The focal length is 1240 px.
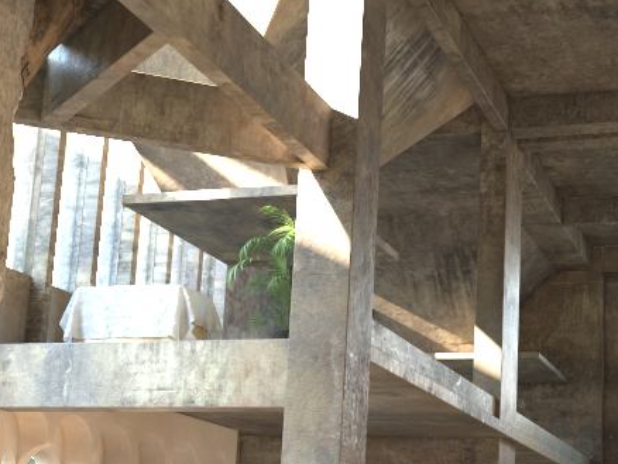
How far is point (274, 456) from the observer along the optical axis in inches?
784

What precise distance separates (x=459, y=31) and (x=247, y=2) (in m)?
3.60

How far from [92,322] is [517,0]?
23.4ft

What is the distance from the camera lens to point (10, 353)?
1397cm

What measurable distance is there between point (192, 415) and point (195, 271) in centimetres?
234

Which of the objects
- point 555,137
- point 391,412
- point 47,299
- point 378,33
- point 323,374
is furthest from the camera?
point 555,137

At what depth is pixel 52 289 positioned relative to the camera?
52.0 ft

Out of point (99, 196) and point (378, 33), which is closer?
point (378, 33)

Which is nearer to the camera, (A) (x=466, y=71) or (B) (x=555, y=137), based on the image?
(A) (x=466, y=71)

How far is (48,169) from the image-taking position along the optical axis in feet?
51.8

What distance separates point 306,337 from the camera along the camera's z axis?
12.3 metres

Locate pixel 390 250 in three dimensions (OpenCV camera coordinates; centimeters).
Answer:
(115, 26, 1759)

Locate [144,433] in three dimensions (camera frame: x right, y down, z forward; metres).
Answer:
(-2.22, 2.74, 16.90)

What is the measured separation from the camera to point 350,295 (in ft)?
40.2

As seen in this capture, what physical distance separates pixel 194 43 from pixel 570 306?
19588 millimetres

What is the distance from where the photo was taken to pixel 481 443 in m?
18.7

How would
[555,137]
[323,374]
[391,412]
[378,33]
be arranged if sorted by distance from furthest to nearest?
[555,137] → [391,412] → [378,33] → [323,374]

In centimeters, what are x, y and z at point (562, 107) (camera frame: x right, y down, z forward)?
(404, -198, 1973)

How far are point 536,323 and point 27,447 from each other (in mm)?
15928

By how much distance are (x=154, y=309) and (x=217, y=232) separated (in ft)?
9.82

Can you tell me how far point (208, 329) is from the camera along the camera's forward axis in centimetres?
1466

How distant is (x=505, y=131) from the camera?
786 inches
